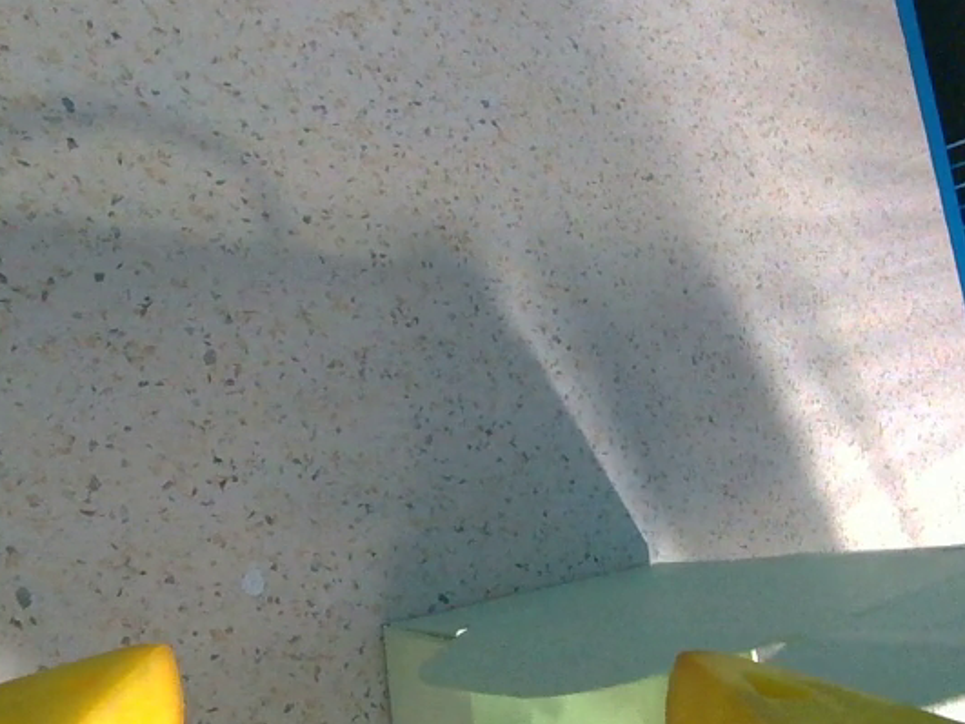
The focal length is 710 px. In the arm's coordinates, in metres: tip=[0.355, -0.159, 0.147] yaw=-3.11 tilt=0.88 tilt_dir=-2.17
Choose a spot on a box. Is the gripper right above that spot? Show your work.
Box: at (540, 712)
Spot straight below the gripper: (154, 623)
Error right in the image: about 0.130 m
Error up in the image: about -0.034 m
Image right, in the arm's axes = (cos(yaw), sin(yaw)) = (cos(-3.11), sin(-3.11)) = (-1.000, -0.032)
Image up, in the arm's axes = (-sin(yaw), cos(yaw)) = (0.032, -1.000)
Move = error right * image right + error up * image up = 0.130 * (-1.000, -0.032) + (-0.034) * (0.032, -1.000) = (-0.131, 0.030) m
Goal = tip + move = (0.355, -0.159) + (-0.131, 0.030) = (0.224, -0.129) m
Distance to move = sqrt((-0.131)^2 + 0.030^2) = 0.134 m
Lined up (within 0.02 m)? 0.134 >= 0.02, so no
